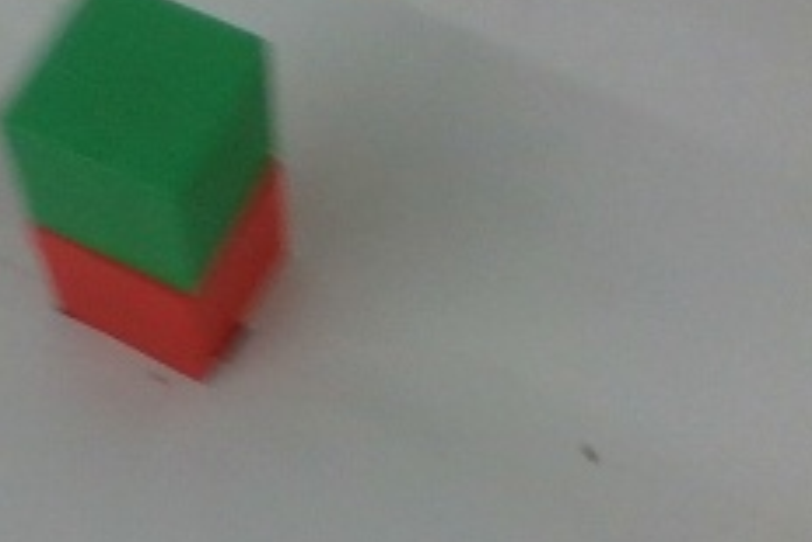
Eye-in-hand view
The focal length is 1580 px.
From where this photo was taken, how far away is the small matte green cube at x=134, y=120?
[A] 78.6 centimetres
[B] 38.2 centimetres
B
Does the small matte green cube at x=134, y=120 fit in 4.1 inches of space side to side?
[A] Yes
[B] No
A
